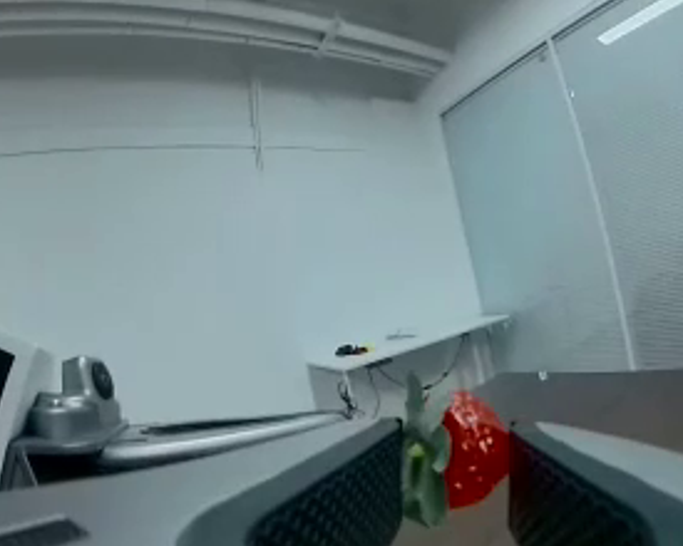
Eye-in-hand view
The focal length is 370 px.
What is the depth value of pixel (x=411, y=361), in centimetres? 224.0
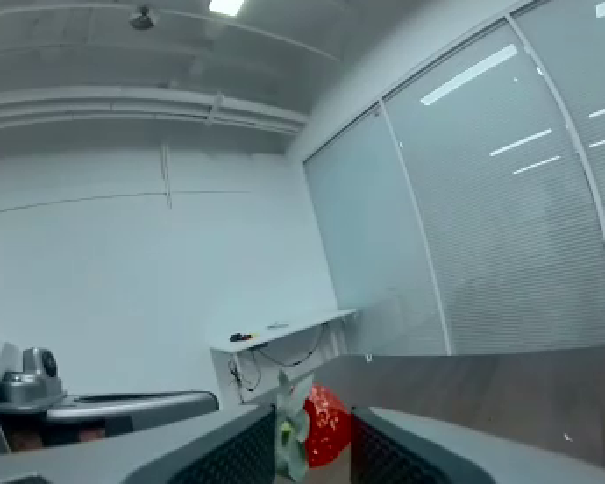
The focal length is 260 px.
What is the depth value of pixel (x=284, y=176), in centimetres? 283.5
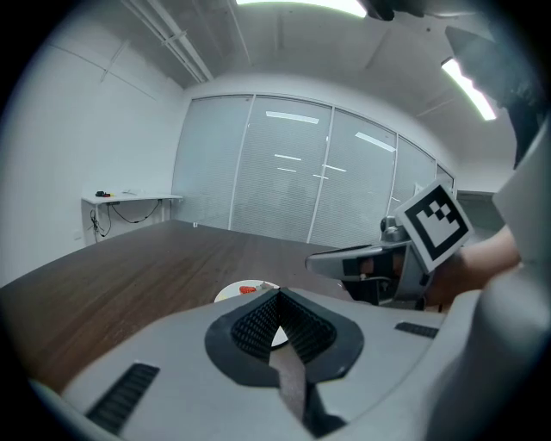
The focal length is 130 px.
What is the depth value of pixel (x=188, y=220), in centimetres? 170.0
